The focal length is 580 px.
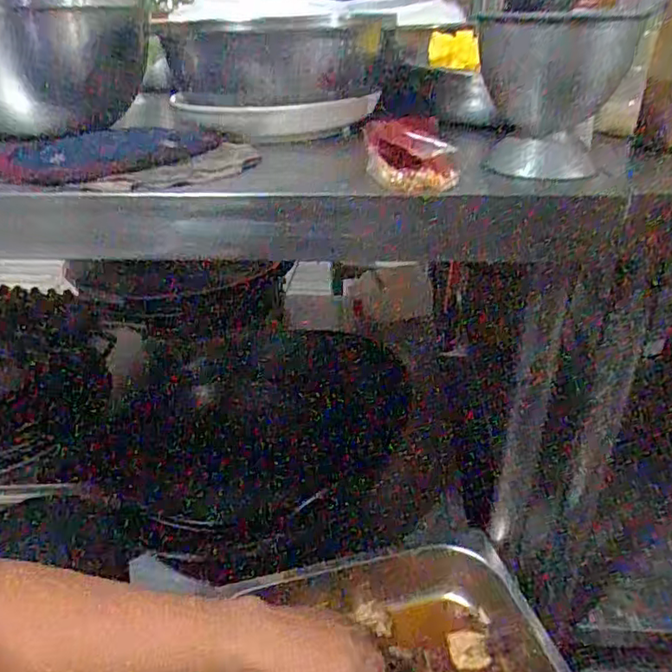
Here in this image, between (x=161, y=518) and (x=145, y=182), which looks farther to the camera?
(x=161, y=518)

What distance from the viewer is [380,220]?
1.491 ft

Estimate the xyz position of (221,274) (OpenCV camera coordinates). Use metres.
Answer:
(-0.093, -0.050, 0.471)

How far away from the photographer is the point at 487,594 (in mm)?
613

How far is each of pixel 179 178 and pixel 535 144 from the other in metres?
0.29

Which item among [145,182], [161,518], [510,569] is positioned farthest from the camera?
[510,569]

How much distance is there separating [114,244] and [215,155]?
0.415 ft

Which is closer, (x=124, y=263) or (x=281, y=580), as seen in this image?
(x=124, y=263)

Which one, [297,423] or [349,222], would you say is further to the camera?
[297,423]

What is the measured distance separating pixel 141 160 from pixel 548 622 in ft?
1.92

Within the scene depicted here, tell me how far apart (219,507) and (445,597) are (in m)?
0.26

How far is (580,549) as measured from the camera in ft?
1.95

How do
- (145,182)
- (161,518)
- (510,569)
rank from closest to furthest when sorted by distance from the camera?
(145,182) → (161,518) → (510,569)

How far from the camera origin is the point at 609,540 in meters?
0.58

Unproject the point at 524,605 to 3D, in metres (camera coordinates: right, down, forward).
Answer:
(0.194, 0.277, 0.597)

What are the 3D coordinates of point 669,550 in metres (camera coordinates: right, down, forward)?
(0.321, 0.206, 0.559)

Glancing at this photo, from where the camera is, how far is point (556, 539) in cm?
60.2

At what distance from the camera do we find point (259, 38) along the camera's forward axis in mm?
533

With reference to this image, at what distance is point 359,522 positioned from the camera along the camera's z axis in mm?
617

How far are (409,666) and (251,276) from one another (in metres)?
0.40

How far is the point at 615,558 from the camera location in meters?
0.58

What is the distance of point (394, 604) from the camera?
24.48 inches

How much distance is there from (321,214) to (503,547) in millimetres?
407
